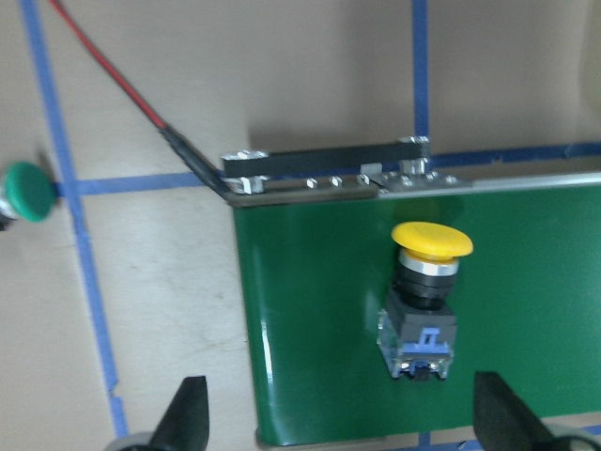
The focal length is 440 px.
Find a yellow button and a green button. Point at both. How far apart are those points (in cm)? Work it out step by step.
Yellow button: pixel (430, 241), depth ≈ 22.3 cm
Green button: pixel (30, 193), depth ≈ 26.6 cm
Gap in the image plane ≈ 23.4 cm
Depth gap = 26.6 − 22.3 = 4.3 cm
Straight-line distance = √(gap in the image plane² + depth gap²) = √(23.4² + 4.3²) = 23.8 cm
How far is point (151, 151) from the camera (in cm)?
28.8
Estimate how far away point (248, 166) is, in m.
0.224
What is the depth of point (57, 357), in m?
0.318
